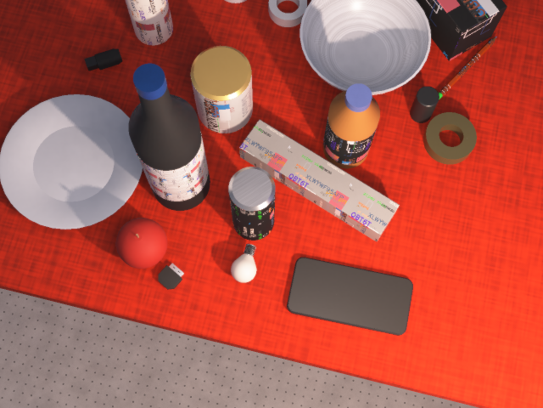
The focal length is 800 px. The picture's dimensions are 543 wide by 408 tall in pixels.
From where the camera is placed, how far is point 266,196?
2.950ft

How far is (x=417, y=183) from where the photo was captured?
1047mm

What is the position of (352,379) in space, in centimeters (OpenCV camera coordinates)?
(18.8, 40.5, 185.6)

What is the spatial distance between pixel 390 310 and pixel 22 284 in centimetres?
45.8

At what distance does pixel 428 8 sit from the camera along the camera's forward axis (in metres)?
1.07

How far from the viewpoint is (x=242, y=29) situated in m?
1.11

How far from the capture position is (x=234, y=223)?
3.261 feet

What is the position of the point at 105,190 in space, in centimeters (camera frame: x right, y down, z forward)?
(-21.3, -1.7, 103.4)

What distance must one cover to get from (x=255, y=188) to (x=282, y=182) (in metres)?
0.14

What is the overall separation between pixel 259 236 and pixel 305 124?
0.17 m

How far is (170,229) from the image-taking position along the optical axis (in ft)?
3.37

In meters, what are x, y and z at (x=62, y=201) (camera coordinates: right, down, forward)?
(-0.268, -0.004, 1.032)

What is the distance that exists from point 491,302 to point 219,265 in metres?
0.34

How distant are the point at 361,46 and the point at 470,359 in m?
0.44

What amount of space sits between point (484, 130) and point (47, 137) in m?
0.58

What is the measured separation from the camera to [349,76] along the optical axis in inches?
42.83

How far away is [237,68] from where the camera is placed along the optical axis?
0.97 metres

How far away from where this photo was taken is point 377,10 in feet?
3.62
